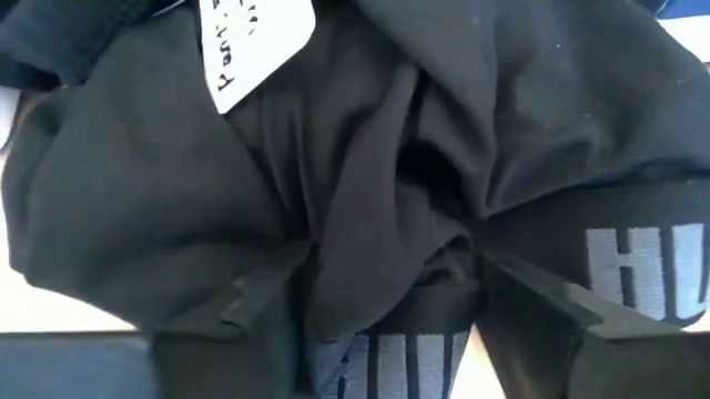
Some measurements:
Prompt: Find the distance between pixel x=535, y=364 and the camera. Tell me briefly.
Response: Roughly 2.8 inches from the viewpoint.

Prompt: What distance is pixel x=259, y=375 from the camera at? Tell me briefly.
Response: Roughly 2.5 inches from the viewpoint.

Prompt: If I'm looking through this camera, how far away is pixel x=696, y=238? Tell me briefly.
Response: 3.3 inches, roughly.

